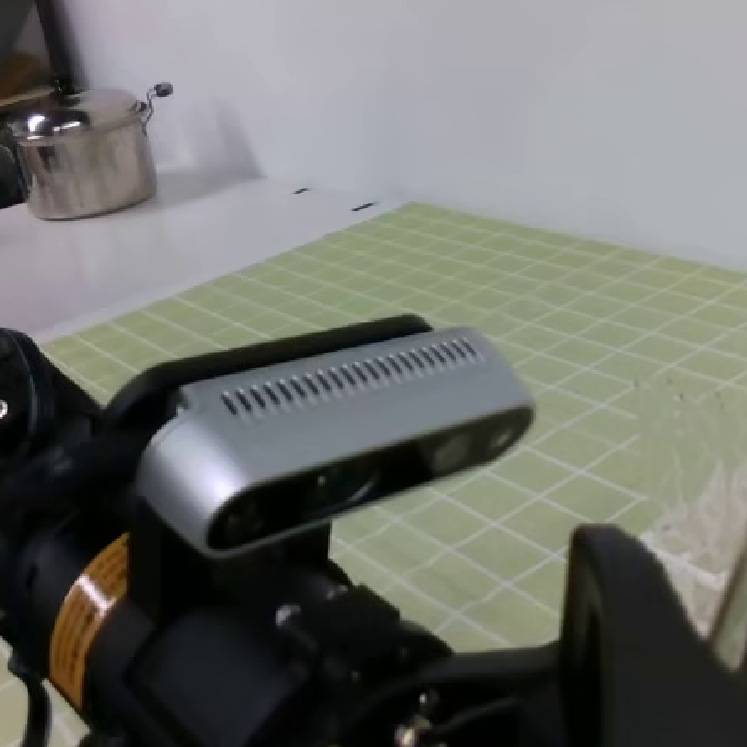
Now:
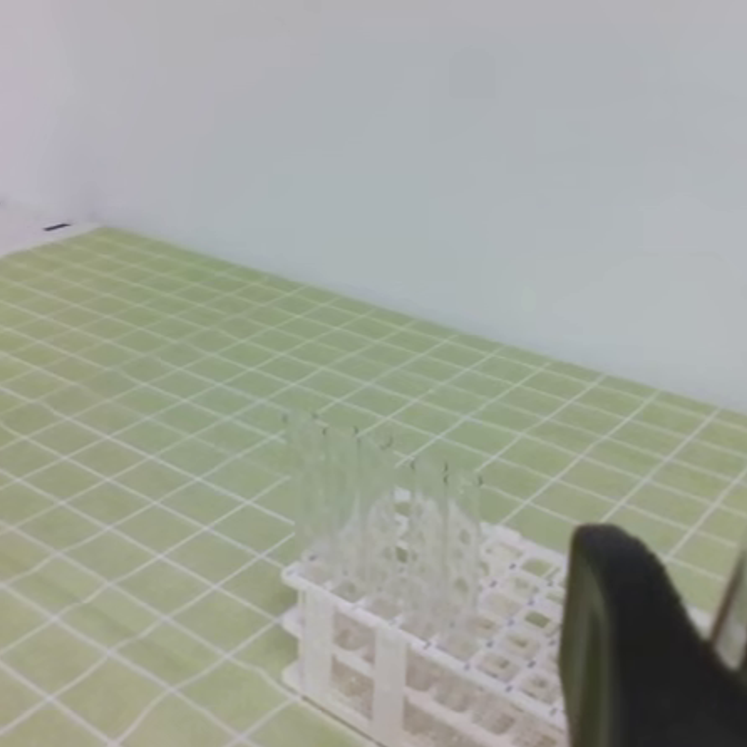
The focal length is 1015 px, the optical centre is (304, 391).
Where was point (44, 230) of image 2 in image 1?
[352, 211]
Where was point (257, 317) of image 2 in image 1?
[573, 283]
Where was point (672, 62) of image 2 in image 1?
out of view
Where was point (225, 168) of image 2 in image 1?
[534, 132]
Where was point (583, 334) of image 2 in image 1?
out of view
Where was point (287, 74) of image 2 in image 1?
[601, 28]
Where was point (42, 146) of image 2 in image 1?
[349, 130]
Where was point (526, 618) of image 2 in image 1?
out of view
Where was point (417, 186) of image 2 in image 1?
out of view
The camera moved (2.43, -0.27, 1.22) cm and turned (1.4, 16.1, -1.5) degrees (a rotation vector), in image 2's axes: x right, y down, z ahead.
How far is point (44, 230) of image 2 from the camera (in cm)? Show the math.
Match in image 1: (352, 211)
Lens distortion: small
Corrected for the turn = (352, 211) rotated by (-1.4, -16.1, 1.5) degrees = (67, 230)
Parallax in x = 67 - 44 = 23 px
Pixels from centre = 67 - 304 = -237 px
Depth = (focal length * move right - pixels from centre * move ahead) / parallax = (1015 * 2.43 - (-237) * 1.22) / 23 = (2466.45 - (-289.14)) / 23 = 2755.59 / 23 = 119.8 cm
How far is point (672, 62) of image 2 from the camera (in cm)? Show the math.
Match in image 1: out of view, so can't triangulate
Estimated depth ≈ 74.2 cm
